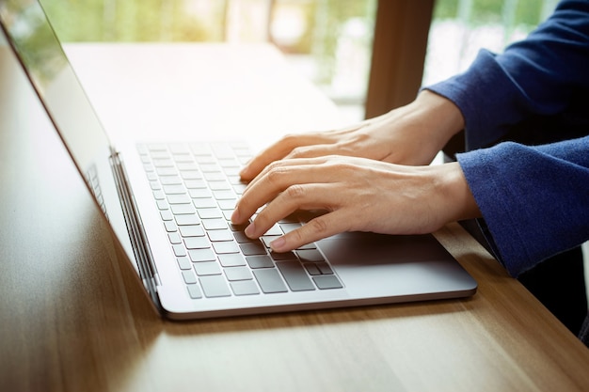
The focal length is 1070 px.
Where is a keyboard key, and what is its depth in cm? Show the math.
Position in the image: (295, 275)
Edge pixels: (279, 261), (310, 290)
Span in pixels = √((310 − 279)² + (290 − 261)²) = 42 px
Physical span ≈ 3.0 cm
Distance from the camera = focal length × physical span / span in pixels = 1070 × 3.0 / 42 = 76.4 cm
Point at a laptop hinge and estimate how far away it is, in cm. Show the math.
Position in the image: (135, 227)
Edge pixels: (111, 148), (156, 303)
Span in pixels = √((156 − 111)² + (303 − 148)²) = 161 px
Physical span ≈ 12.3 cm
Distance from the camera = focal length × physical span / span in pixels = 1070 × 12.3 / 161 = 81.7 cm
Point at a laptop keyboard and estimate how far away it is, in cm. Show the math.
Position in the image: (211, 227)
Edge pixels: (143, 145), (286, 291)
Span in pixels = √((286 − 143)² + (291 − 145)²) = 204 px
Physical span ≈ 15.7 cm
Distance from the camera = focal length × physical span / span in pixels = 1070 × 15.7 / 204 = 82.3 cm
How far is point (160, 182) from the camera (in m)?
0.912
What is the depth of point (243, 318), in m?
0.731
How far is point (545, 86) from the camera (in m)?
1.028
